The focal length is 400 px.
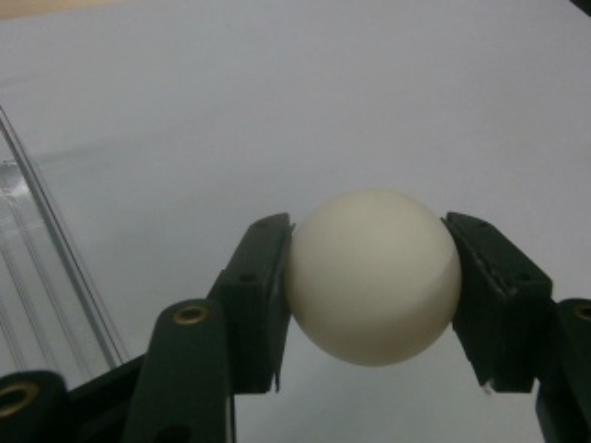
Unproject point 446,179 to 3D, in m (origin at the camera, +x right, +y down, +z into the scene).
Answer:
(0.107, -0.029, 0.275)

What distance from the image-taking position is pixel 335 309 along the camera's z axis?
0.255ft

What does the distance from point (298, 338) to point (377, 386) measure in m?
0.047

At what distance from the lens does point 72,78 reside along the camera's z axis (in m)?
0.267

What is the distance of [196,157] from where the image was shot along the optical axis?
0.252m

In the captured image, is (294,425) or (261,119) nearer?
(294,425)

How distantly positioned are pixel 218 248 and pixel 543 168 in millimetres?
253

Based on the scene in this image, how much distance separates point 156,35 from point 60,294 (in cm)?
19.6

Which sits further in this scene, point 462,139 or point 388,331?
point 462,139

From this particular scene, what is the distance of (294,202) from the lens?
0.810 ft

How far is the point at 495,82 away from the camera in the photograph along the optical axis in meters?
0.341

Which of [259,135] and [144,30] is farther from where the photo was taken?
[144,30]

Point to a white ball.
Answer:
(372, 277)

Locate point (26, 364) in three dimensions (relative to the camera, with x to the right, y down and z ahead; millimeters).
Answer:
(-117, 63, 184)

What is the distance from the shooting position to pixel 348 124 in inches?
11.27

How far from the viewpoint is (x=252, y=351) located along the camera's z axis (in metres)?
0.074

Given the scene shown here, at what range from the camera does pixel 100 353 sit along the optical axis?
7.49 inches

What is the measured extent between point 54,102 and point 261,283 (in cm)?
24.5
